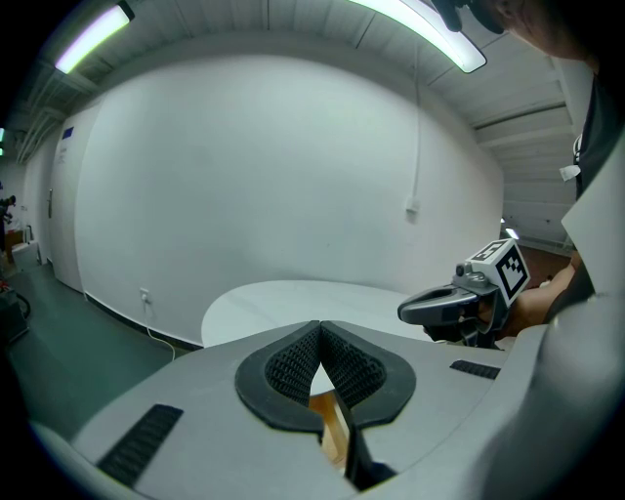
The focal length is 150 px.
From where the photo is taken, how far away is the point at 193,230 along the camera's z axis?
689 mm

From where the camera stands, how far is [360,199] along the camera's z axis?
815mm

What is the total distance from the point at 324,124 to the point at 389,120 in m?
0.47

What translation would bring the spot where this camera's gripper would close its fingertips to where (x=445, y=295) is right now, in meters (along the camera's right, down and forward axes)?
(0.200, 0.019, 0.077)

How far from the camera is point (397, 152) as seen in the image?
793 millimetres

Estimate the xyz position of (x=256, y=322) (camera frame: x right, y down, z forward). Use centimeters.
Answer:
(-18.5, 22.3, 40.9)

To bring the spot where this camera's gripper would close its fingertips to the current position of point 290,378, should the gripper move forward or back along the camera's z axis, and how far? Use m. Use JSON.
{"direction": "back", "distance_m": 0.041}

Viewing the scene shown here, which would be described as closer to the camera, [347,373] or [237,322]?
[347,373]

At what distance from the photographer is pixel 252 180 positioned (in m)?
0.69

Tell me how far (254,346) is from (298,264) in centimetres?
75.7

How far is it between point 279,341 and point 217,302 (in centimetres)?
50.6

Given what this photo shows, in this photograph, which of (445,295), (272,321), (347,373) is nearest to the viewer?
(347,373)

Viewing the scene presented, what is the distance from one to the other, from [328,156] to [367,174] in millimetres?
251

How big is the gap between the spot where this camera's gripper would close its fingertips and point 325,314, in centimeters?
46.5

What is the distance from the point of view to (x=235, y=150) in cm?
64.5

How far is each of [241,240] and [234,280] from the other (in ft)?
0.79

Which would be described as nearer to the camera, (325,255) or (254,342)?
(254,342)

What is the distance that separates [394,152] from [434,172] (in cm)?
39.6

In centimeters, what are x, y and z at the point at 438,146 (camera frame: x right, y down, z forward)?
(98.2, -83.1, 83.1)

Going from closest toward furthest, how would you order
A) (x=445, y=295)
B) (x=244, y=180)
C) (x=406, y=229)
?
1. (x=445, y=295)
2. (x=244, y=180)
3. (x=406, y=229)

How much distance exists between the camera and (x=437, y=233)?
3.165ft

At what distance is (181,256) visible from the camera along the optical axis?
699 millimetres

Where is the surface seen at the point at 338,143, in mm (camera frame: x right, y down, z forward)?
(125, -611, 727)

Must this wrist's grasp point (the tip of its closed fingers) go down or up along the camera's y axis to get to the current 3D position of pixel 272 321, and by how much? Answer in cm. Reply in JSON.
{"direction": "down", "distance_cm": 17.5}

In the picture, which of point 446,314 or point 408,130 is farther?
point 408,130

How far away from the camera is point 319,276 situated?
33.85 inches

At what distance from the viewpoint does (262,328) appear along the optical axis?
1.289ft
